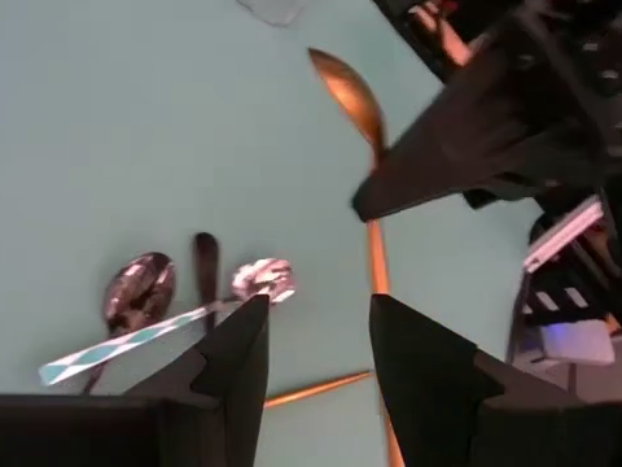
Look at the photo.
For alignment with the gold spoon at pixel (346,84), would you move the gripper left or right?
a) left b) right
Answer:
b
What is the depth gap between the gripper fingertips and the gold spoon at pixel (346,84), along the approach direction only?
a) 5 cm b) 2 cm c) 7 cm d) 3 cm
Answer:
c
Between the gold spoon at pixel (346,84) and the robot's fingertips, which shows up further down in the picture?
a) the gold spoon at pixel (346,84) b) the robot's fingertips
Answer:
b
